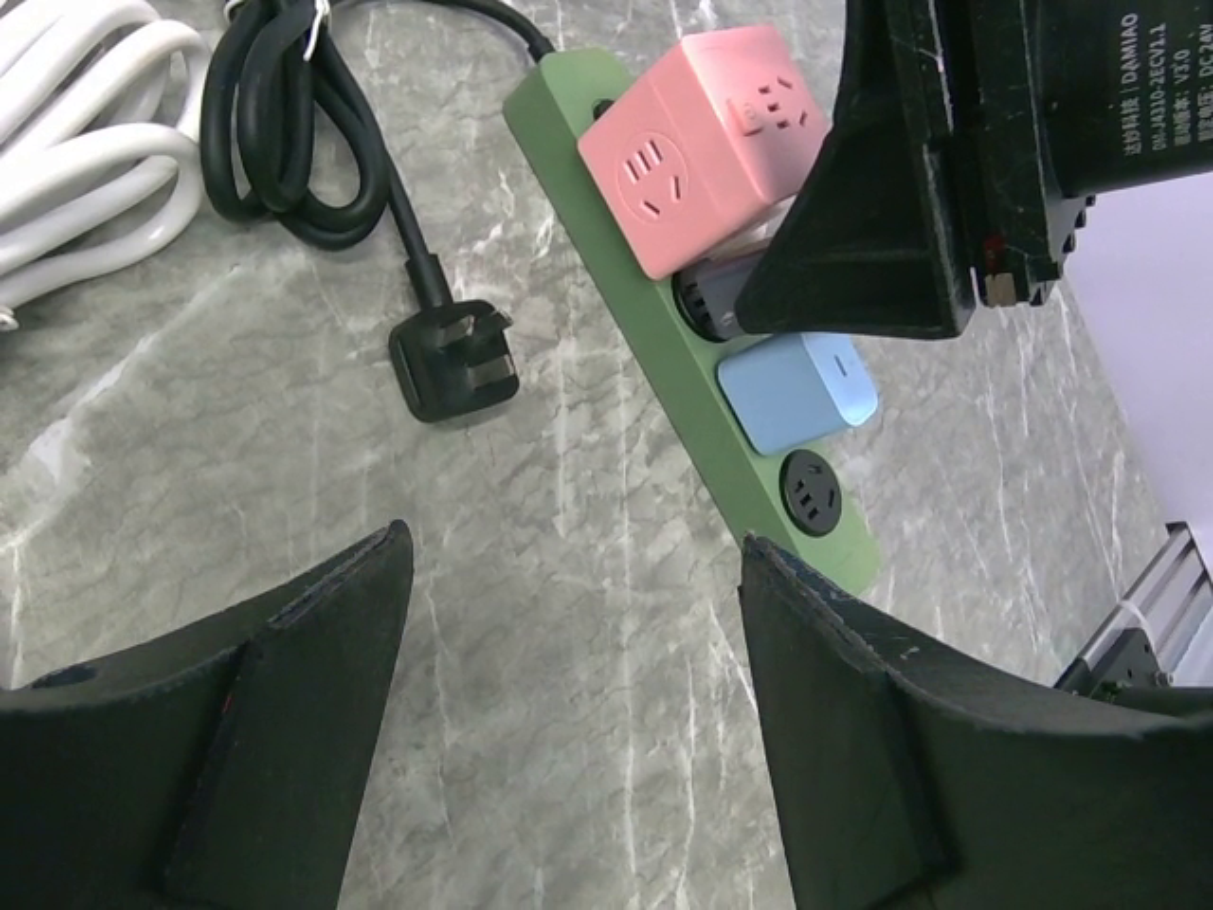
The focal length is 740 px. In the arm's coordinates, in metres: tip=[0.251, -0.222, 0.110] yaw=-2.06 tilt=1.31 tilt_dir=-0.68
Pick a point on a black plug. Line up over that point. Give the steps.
Black plug: pixel (452, 359)
Spot straight below the gripper: (395, 611)
Error right in the image ≈ 0.000 m
Error up in the image ≈ 0.076 m
Image right, in the arm's axes = (cos(yaw), sin(yaw)) = (cos(-2.06), sin(-2.06)) = (-0.470, -0.883)
Image up, in the arm's axes = (-sin(yaw), cos(yaw)) = (0.883, -0.470)
Move = error right × image right + error up × image up = 0.000 × (-0.470, -0.883) + 0.076 × (0.883, -0.470) = (0.067, -0.036) m
Target = tip + move = (0.251, -0.222) + (0.067, -0.036) = (0.318, -0.258) m
Length of the move = √(0.067² + (-0.036)²) = 0.076 m
Lined up before the move (within 0.02 m)? 0.076 ≥ 0.02, so no
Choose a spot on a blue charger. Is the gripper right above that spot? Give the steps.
Blue charger: pixel (798, 389)
Spot straight below the gripper: (395, 611)
Error right in the image ≈ 0.113 m
Error up in the image ≈ 0.083 m
Image right, in the arm's axes = (cos(yaw), sin(yaw)) = (cos(-2.06), sin(-2.06)) = (-0.470, -0.883)
Image up, in the arm's axes = (-sin(yaw), cos(yaw)) = (0.883, -0.470)
Move = error right × image right + error up × image up = 0.113 × (-0.470, -0.883) + 0.083 × (0.883, -0.470) = (0.020, -0.139) m
Target = tip + move = (0.251, -0.222) + (0.020, -0.139) = (0.271, -0.361) m
Length of the move = √(0.020² + (-0.139)²) = 0.140 m
Lined up (within 0.02 m)? 0.140 ≥ 0.02, so no
